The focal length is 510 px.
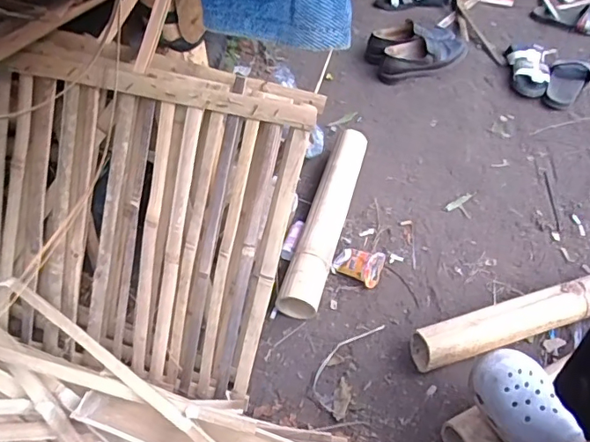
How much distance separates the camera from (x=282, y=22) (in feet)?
0.682

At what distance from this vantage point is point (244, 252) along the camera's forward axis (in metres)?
0.760

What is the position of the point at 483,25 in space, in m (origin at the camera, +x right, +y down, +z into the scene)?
(0.591, -0.613, 1.582)

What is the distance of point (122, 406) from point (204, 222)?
1.009 feet

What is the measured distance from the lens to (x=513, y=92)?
4.502ft

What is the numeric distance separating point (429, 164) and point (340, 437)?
0.694m

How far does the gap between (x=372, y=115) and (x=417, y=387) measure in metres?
0.759

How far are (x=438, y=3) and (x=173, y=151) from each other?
119.8 cm

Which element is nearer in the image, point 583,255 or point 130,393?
point 130,393

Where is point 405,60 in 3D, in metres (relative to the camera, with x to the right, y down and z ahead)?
(0.305, -0.442, 1.390)

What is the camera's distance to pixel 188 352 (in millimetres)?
829

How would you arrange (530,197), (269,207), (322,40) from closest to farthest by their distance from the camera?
(322,40)
(269,207)
(530,197)

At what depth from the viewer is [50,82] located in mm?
783

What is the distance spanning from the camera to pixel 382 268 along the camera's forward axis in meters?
0.995

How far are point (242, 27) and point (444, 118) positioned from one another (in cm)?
118.1

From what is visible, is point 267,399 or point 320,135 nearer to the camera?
point 267,399

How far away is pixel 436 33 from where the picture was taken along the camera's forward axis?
4.881ft

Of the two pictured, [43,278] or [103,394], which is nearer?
[103,394]

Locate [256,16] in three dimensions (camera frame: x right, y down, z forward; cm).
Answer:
(-1.7, -9.0, 22.5)

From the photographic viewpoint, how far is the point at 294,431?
778mm

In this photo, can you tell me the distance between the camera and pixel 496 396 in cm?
69.2

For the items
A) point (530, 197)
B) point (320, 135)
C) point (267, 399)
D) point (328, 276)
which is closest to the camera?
point (267, 399)

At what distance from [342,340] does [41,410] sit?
49.9 cm
